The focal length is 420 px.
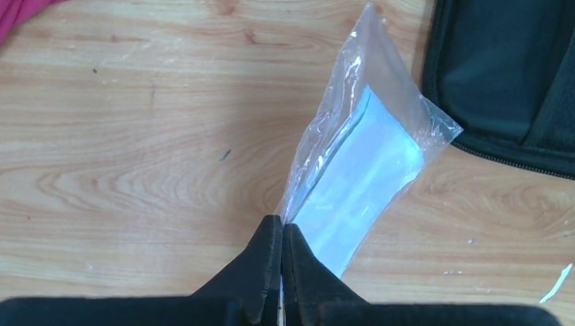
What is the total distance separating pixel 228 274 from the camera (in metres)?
0.094

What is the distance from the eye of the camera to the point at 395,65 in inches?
7.13

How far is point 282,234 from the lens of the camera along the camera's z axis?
12.9cm

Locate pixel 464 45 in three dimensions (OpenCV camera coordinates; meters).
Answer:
(0.103, -0.068, 0.246)

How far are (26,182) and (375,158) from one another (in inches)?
7.63

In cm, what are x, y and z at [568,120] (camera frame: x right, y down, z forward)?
(15.2, -2.3, 22.7)

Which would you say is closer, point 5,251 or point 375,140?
point 375,140

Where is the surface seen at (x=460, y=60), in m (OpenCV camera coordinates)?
(0.101, -0.060, 0.246)

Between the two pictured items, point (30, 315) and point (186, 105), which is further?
point (186, 105)

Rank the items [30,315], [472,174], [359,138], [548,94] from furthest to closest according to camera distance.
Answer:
1. [472,174]
2. [548,94]
3. [359,138]
4. [30,315]

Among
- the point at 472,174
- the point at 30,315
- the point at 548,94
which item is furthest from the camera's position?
the point at 472,174

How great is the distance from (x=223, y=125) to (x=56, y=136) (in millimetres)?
94

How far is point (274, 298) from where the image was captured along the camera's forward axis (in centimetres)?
8.1

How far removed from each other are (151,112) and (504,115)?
0.658 feet

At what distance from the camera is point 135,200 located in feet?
0.788

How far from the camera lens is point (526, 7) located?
239mm

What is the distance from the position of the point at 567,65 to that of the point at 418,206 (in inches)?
4.38

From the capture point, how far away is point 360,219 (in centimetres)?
17.1

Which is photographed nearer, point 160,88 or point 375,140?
point 375,140

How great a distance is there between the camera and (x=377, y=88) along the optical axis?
16.6 cm

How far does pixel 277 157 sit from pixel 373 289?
0.105 meters

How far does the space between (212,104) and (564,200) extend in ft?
0.788

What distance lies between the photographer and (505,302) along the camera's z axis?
0.277 m
